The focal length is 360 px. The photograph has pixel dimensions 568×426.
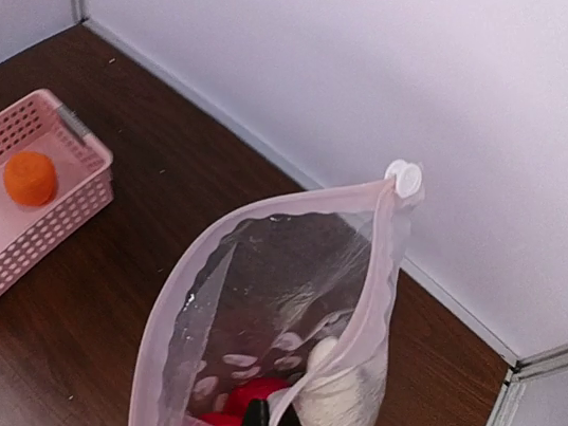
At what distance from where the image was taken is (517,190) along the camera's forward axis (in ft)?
1.16

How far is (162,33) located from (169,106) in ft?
0.45

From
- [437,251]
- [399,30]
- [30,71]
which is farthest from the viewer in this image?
[30,71]

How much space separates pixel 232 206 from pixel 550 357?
1.789ft

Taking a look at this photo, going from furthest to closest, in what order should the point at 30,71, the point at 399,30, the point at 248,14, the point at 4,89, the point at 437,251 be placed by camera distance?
the point at 30,71 → the point at 4,89 → the point at 437,251 → the point at 248,14 → the point at 399,30

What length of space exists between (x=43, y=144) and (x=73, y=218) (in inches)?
6.87

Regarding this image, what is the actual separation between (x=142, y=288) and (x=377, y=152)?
341 mm

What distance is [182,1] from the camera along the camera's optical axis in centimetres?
48.4

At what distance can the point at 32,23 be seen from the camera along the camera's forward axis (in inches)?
23.56

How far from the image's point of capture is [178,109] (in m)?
0.58

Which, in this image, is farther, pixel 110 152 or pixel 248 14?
pixel 110 152

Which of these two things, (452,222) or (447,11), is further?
(452,222)

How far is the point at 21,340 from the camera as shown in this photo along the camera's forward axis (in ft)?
1.08

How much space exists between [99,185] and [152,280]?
0.14m

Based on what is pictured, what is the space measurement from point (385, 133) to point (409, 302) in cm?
24.1

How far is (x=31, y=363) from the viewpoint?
1.048ft

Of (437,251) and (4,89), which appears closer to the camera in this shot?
(437,251)

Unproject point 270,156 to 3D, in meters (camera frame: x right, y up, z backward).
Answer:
(-0.022, 0.088, -0.562)

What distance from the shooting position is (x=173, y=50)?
1.851 feet

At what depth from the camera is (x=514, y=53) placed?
0.902ft

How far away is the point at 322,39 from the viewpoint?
39.8cm

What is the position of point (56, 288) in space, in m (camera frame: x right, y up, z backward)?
(-0.281, -0.092, -0.376)

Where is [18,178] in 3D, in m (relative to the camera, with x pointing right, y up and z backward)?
(-0.353, 0.049, -0.386)
